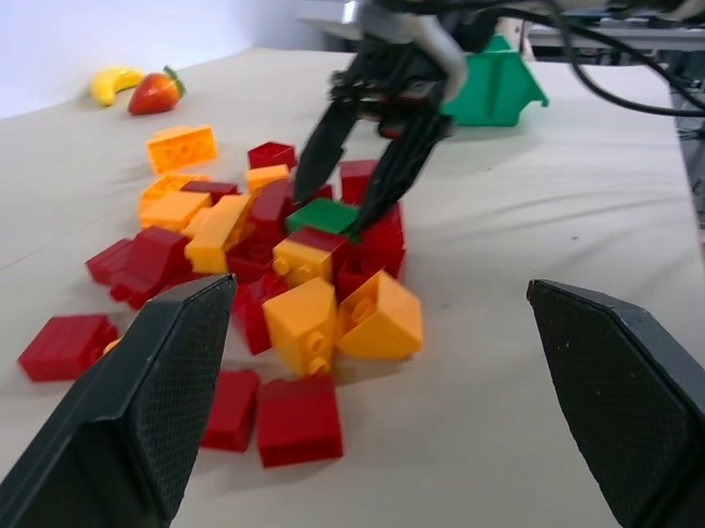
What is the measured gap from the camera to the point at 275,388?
0.172 metres

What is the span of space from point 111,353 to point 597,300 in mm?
84

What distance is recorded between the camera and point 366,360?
0.653 ft

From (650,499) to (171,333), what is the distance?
0.077 metres

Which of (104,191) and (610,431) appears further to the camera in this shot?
(104,191)

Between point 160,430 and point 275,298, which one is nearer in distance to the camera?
point 160,430

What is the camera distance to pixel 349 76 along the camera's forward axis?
0.255 meters

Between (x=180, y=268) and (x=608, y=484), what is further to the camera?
(x=180, y=268)

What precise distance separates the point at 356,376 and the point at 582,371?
12.2 centimetres

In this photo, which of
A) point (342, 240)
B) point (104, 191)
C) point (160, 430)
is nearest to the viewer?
point (160, 430)

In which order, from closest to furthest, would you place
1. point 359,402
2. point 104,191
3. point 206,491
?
1. point 206,491
2. point 359,402
3. point 104,191

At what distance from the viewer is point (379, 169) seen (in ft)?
0.785

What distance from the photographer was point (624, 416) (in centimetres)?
6.9

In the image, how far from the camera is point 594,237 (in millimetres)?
279

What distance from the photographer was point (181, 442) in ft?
0.232

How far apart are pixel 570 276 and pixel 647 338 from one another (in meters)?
0.193

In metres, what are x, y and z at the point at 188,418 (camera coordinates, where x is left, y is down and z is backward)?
(0.028, 0.026, -0.074)

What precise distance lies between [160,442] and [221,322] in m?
0.033

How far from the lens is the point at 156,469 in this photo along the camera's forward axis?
63mm

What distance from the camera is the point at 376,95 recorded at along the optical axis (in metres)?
0.248

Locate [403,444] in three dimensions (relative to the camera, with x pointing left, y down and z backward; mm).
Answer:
(-19, 68, -164)

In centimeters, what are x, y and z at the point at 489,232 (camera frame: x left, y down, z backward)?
(-9.0, -2.2, -28.7)

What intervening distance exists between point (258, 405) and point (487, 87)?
0.401 metres
